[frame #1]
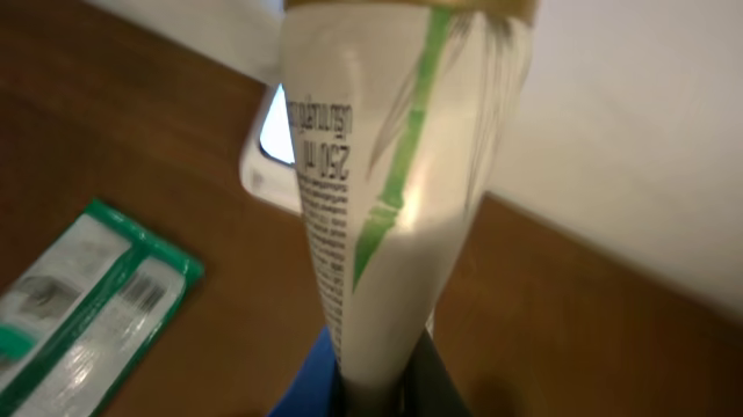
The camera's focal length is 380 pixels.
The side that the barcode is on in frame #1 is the left.
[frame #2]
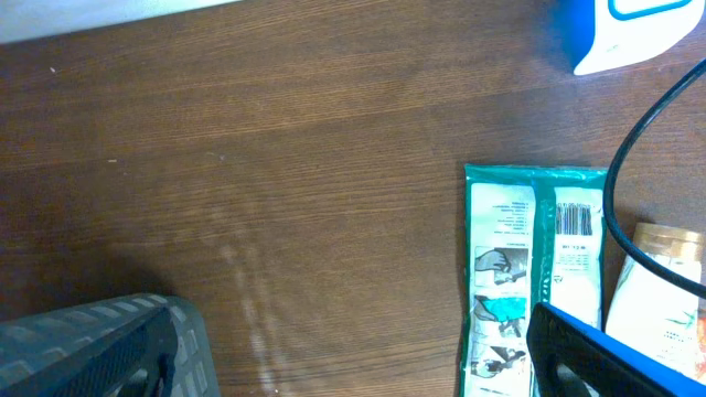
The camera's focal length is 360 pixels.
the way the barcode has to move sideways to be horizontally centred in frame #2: left.
